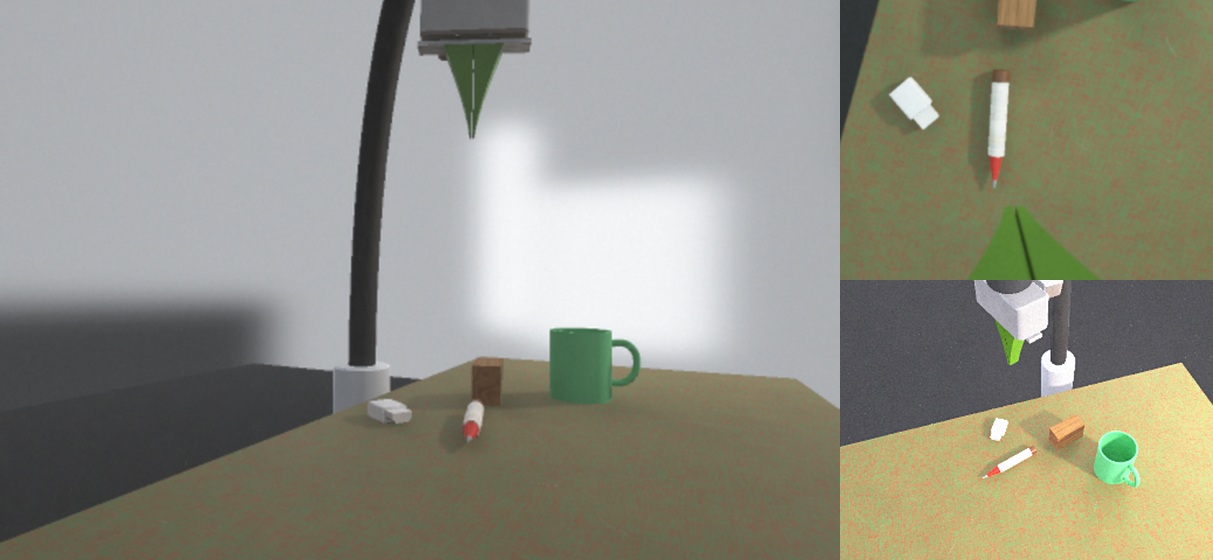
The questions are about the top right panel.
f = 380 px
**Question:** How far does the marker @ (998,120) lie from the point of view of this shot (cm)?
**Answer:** ~41.3 centimeters

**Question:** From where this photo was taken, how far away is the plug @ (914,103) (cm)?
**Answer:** ~40.0 centimeters

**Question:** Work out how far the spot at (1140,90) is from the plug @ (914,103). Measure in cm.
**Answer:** ~25.1 centimeters

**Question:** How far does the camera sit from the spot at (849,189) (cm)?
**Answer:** ~43.1 centimeters

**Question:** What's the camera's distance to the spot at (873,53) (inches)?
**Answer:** ~15.7 inches

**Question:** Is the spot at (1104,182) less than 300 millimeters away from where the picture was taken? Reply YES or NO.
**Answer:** NO

